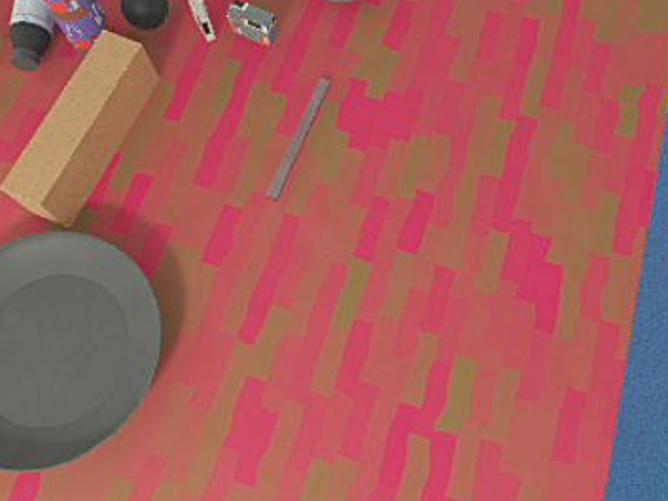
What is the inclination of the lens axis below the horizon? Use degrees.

about 73°

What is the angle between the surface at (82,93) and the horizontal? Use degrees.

about 0°

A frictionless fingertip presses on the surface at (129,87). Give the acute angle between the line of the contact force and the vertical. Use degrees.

about 90°

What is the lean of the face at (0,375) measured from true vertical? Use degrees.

about 90°

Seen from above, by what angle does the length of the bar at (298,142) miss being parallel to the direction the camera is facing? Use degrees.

about 25°

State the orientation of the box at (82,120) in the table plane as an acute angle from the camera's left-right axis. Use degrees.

about 67°

